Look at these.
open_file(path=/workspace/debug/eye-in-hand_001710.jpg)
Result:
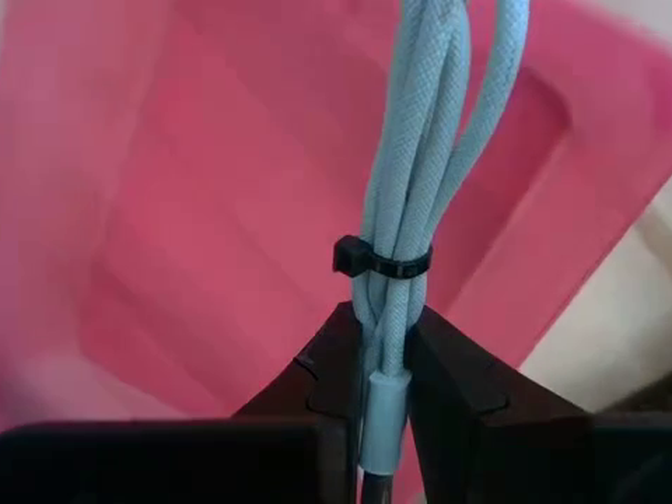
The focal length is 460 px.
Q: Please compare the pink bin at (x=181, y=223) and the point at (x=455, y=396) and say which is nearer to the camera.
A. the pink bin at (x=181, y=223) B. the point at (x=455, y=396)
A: B. the point at (x=455, y=396)
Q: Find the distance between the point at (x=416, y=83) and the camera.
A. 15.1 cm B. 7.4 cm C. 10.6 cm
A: B. 7.4 cm
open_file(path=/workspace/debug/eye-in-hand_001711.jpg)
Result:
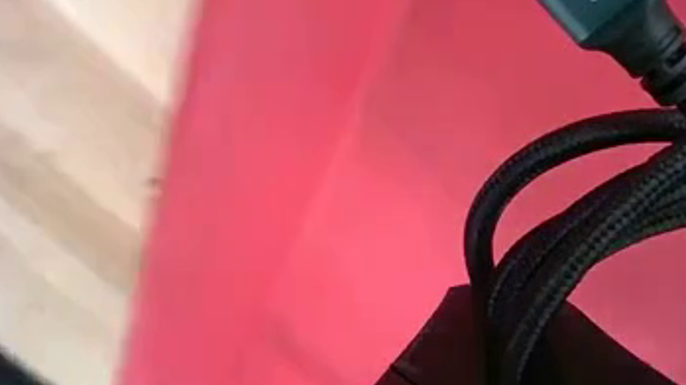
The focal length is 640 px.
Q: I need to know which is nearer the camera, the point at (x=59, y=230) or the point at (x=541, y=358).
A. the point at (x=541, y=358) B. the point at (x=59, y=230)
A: A. the point at (x=541, y=358)
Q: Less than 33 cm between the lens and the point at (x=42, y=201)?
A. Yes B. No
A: A. Yes
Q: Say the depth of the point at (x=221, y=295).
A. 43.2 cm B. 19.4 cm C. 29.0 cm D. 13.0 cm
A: B. 19.4 cm
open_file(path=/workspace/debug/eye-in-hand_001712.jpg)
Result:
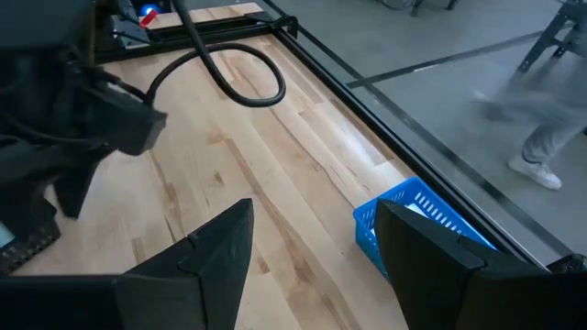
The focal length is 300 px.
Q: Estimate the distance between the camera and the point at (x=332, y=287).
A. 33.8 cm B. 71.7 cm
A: A. 33.8 cm
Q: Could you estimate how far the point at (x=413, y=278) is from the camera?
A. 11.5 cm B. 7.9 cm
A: B. 7.9 cm
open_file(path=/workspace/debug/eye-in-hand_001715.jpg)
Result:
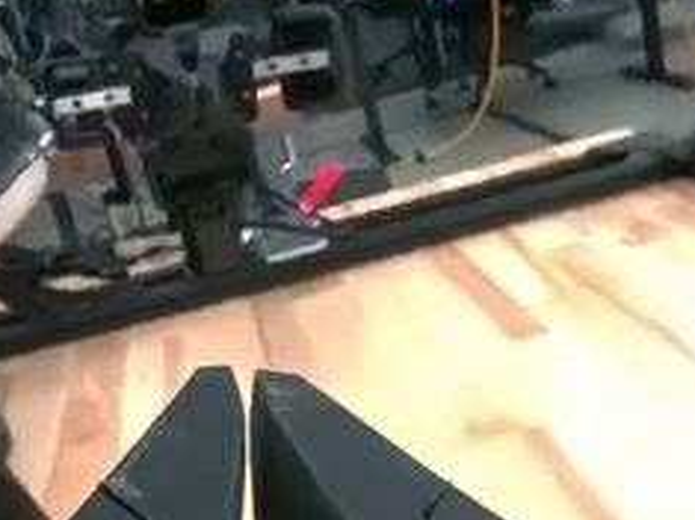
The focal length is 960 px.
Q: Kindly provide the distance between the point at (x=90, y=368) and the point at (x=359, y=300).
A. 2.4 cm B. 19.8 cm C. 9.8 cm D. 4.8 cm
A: B. 19.8 cm
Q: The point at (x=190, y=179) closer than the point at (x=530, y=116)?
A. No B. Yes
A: B. Yes
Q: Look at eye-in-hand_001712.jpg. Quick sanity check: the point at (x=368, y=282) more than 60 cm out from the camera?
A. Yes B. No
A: B. No
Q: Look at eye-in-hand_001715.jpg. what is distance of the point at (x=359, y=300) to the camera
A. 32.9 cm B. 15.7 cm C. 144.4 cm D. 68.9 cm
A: D. 68.9 cm
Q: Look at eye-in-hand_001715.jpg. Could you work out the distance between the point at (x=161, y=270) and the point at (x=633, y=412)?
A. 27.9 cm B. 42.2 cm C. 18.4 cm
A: B. 42.2 cm
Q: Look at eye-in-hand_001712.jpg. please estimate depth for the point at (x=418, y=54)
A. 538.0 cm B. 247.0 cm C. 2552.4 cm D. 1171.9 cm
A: B. 247.0 cm
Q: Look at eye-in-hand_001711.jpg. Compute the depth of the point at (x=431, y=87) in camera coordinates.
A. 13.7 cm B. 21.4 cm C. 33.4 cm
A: A. 13.7 cm
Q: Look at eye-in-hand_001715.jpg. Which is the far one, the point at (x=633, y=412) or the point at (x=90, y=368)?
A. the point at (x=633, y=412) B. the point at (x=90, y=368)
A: B. the point at (x=90, y=368)
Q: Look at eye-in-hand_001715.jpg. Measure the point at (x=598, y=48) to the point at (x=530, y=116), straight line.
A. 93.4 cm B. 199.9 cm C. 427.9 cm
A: A. 93.4 cm
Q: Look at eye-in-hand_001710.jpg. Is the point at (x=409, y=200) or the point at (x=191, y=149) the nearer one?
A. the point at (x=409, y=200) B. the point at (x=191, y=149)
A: A. the point at (x=409, y=200)
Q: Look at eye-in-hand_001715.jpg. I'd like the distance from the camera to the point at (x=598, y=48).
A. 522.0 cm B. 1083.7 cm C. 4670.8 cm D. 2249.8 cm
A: A. 522.0 cm
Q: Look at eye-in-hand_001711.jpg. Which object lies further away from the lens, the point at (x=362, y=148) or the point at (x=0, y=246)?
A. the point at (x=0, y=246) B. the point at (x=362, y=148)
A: A. the point at (x=0, y=246)
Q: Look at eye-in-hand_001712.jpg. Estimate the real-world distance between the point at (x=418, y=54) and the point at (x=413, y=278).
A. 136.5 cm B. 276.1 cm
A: B. 276.1 cm
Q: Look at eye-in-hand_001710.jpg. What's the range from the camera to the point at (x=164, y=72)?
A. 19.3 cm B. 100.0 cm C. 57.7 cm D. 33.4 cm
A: A. 19.3 cm
